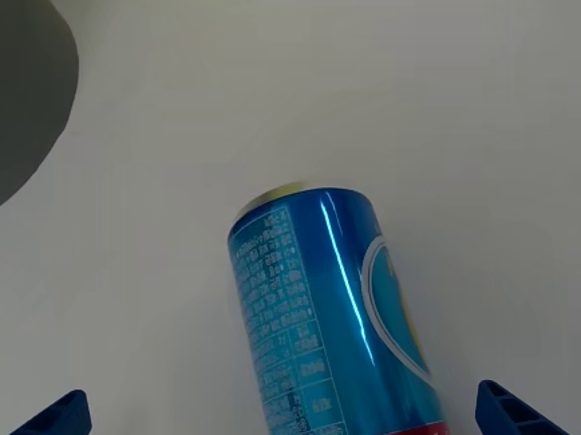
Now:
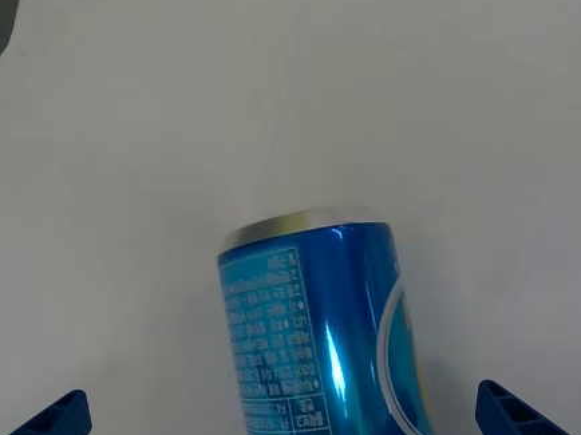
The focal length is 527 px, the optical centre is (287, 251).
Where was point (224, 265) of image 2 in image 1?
[231, 239]
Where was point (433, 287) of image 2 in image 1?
[421, 263]
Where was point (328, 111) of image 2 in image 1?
[319, 139]
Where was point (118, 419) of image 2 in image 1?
[148, 421]
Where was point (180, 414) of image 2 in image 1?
[203, 408]
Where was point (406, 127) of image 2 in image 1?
[383, 141]
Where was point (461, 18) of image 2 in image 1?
[418, 56]
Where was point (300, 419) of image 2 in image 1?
[298, 344]
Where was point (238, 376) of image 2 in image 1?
[247, 330]
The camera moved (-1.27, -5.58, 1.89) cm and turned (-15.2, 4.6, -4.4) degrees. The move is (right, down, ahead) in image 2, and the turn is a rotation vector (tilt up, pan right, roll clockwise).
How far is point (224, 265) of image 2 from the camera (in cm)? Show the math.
Same point in image 1: (231, 239)
Lens distortion: small
Without the rotation = (231, 239) rotated by (15.2, -4.6, 4.4) degrees = (191, 88)
Shift in y = 88 - 265 = -177 px
Pixels from centre = 88 - 251 = -163 px
Depth = (focal length * move down - pixels from centre * move ahead) / shift = (527 * (-5.58) - (-163) * 1.89) / (-177) = (-2940.66 - (-308.07)) / (-177) = -2632.59 / (-177) = 14.9 cm
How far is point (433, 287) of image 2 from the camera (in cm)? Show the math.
Same point in image 1: (421, 263)
Lens distortion: small
Without the rotation = (421, 263) rotated by (15.2, -4.6, 4.4) degrees = (384, 131)
Shift in y = 131 - 287 = -156 px
Pixels from centre = 131 - 251 = -120 px
Depth = (focal length * move down - pixels from centre * move ahead) / shift = (527 * (-5.58) - (-120) * 1.89) / (-156) = (-2940.66 - (-226.8)) / (-156) = -2713.86 / (-156) = 17.4 cm
